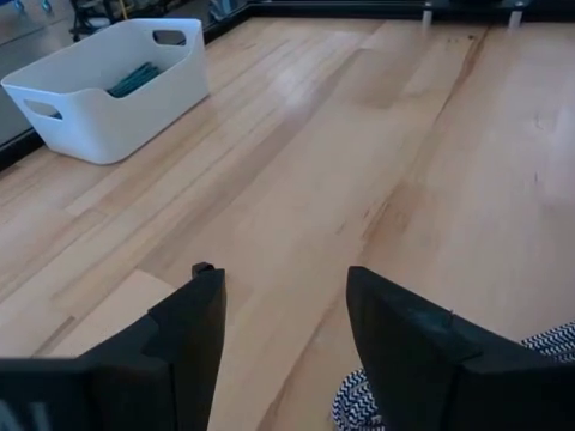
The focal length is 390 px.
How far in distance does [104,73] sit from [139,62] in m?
0.055

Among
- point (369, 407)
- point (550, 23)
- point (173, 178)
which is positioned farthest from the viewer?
point (550, 23)

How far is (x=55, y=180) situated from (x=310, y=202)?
10.40 inches

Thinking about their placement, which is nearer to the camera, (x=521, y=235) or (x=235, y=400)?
(x=235, y=400)

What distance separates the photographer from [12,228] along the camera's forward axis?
1.068ft

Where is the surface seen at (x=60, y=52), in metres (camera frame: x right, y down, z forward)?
(-0.262, -0.189, 0.427)

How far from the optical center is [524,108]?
1.252 ft

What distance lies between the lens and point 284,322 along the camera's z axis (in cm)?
23.3

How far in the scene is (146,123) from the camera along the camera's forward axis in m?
0.402

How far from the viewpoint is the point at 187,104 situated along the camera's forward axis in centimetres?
45.3

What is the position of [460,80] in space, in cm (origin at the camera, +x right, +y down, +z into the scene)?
(18.7, -14.7, 43.7)

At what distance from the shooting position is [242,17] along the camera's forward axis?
70.0cm

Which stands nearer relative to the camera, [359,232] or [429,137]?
[359,232]

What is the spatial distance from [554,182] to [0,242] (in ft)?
1.465

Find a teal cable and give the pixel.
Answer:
(129, 80)

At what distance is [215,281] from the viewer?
0.091 metres

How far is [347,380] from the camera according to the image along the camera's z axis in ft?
0.663

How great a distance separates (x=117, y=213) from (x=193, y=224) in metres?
0.075
